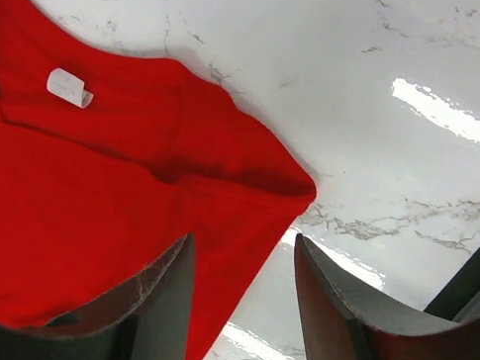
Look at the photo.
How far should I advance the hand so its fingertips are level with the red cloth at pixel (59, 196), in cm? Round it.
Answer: 8 cm
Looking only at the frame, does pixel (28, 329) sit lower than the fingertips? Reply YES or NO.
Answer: YES
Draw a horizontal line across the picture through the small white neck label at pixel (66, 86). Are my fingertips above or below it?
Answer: below
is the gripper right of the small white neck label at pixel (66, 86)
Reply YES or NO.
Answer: YES
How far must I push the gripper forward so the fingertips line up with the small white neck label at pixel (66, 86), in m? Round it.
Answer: 0.11 m
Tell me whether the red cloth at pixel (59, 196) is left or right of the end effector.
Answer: left
